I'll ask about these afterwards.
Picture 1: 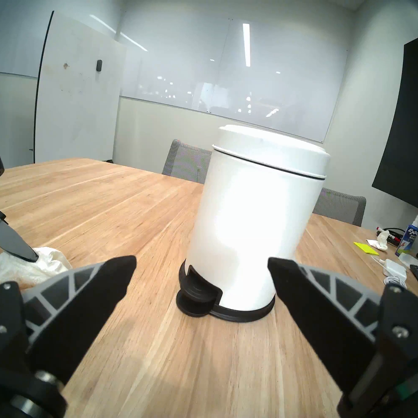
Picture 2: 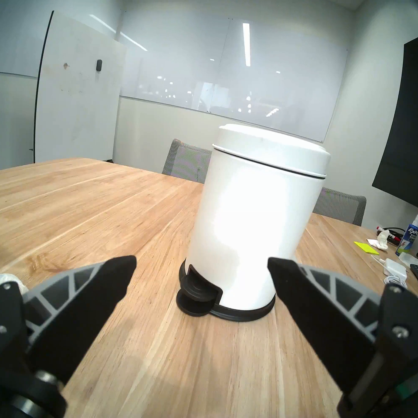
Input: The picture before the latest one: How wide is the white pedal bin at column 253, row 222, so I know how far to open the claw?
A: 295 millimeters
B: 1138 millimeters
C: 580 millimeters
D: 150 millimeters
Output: D
